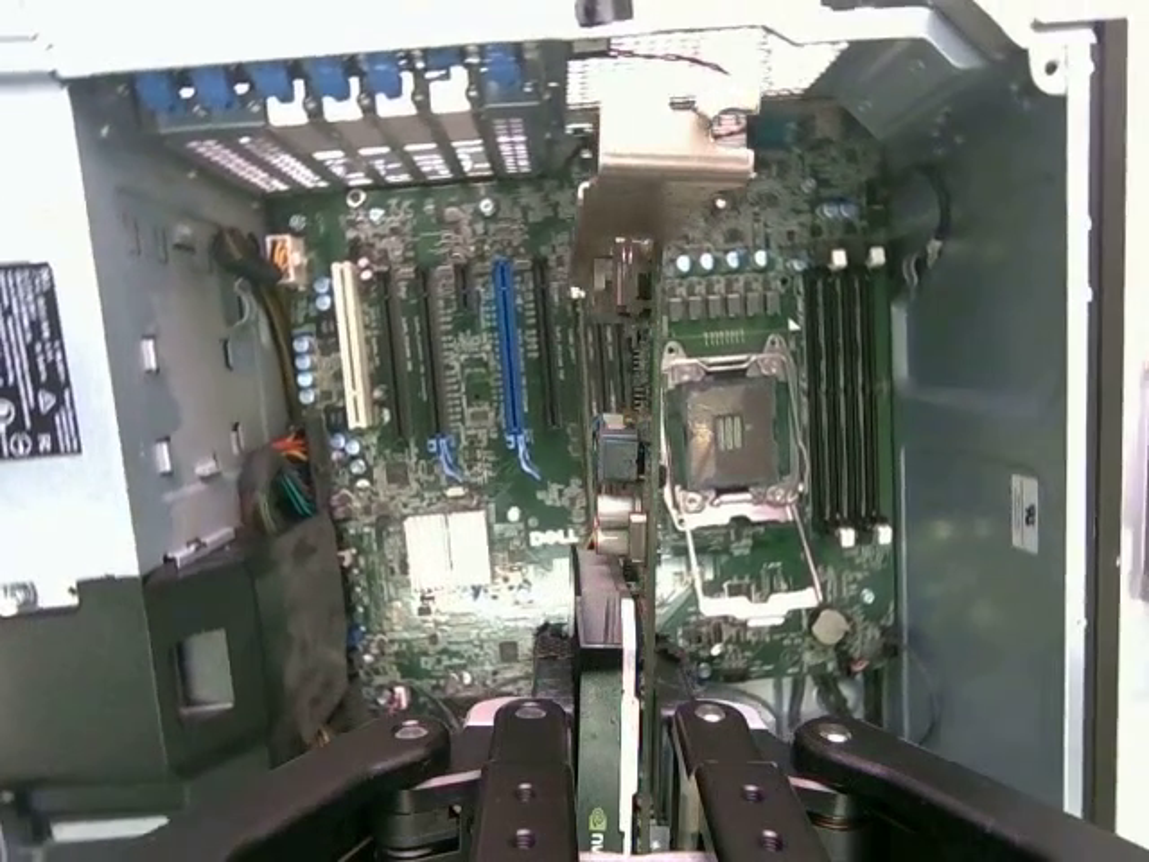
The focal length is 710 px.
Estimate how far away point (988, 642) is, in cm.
30.7
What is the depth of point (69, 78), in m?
0.225
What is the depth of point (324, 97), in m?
0.260
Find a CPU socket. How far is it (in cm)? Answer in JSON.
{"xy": [731, 431], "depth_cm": 38.6}
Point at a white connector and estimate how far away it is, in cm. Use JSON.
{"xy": [345, 282], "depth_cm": 36.1}
